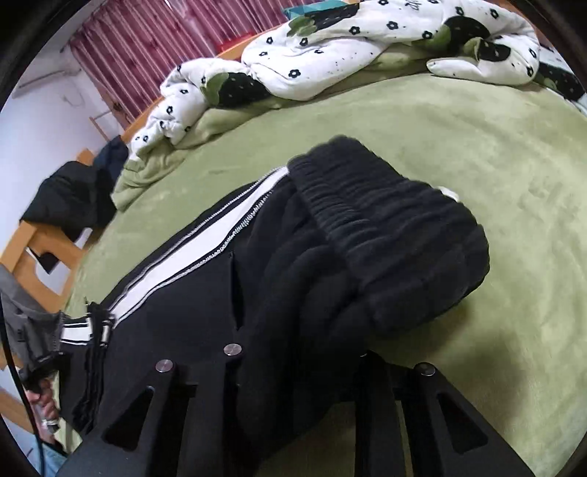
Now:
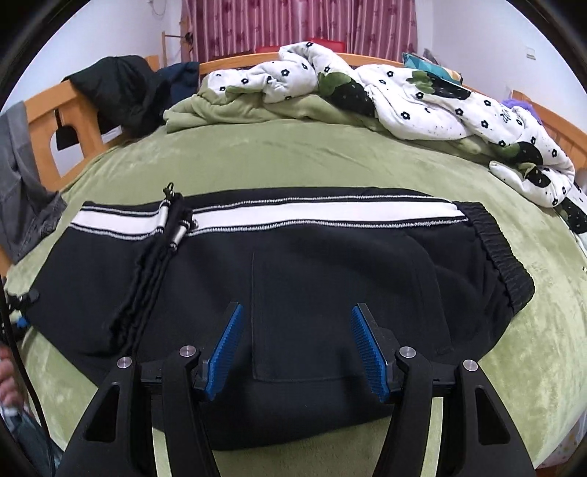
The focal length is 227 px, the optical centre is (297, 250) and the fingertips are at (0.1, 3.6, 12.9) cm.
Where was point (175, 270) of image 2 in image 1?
[108, 362]
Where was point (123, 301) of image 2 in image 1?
[81, 395]
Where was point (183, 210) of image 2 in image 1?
[100, 313]
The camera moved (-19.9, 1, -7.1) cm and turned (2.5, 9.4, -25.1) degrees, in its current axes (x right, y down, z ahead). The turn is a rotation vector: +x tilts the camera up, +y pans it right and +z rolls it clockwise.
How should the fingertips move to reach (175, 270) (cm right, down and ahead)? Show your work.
Same point in image 1: (108, 362)
Lens distortion: too large to triangulate
Depth by eye ≈ 20.7 cm
Right of the camera ≈ -12.6 cm
Down from the camera ≈ 2.1 cm
From the fingertips = (right, down, depth) - fingertips = (-12.6, 2.1, 20.7) - (0.1, 3.6, 12.9) = (-12.7, -1.5, 7.8) cm
Between the fingers? no
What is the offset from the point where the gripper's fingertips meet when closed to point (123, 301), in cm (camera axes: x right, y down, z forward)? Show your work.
Same point in image 1: (81, 395)
Lens distortion: too large to triangulate
Depth by eye ≈ 15.3 cm
Right of the camera ≈ -15.4 cm
Down from the camera ≈ 4.6 cm
From the fingertips = (right, down, depth) - fingertips = (-15.4, 4.6, 15.3) - (0.1, 3.6, 12.9) = (-15.5, 1.0, 2.4) cm
Between the fingers? no
